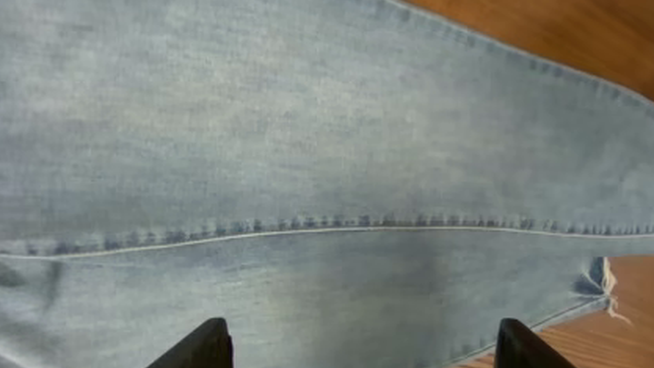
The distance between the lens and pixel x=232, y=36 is 329 mm.
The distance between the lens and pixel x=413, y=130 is 380 mm.
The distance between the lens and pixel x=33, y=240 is 321 mm.
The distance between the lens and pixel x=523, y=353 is 78 mm.
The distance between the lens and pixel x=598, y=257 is 466 mm.
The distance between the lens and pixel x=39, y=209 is 319 mm.
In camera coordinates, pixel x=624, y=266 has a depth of 479 mm.
